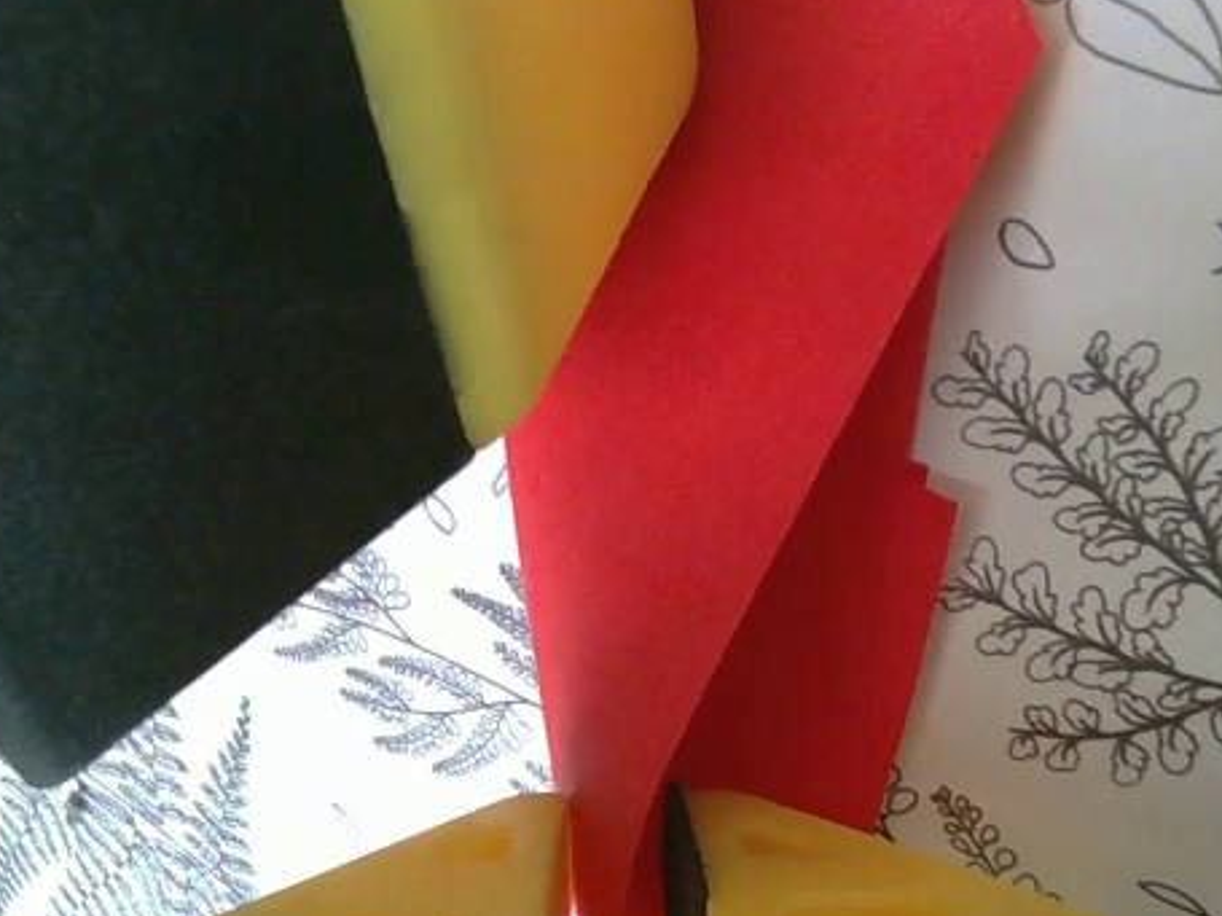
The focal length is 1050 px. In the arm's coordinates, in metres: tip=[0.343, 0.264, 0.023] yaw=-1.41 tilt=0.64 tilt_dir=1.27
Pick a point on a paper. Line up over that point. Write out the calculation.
Paper: at (793, 278)
Spot straight below the gripper: (625, 836)
Gap right in the image ≈ 0.014 m
Gap up in the image ≈ 0.048 m
Image right, in the arm's axes = (cos(yaw), sin(yaw)) = (cos(-1.41), sin(-1.41)) = (0.160, -0.987)
Image up, in the arm's axes = (-sin(yaw), cos(yaw)) = (0.987, 0.160)
Move = gap right · image right + gap up · image up = 0.014 · (0.160, -0.987) + 0.048 · (0.987, 0.160) = (0.050, -0.006) m
Target = tip + move = (0.343, 0.264) + (0.050, -0.006) = (0.393, 0.258) m
Length of the move = √(0.050² + (-0.006)²) = 0.050 m
Lined up to begin with (within 0.02 m)? 0.050 ≥ 0.02, so no
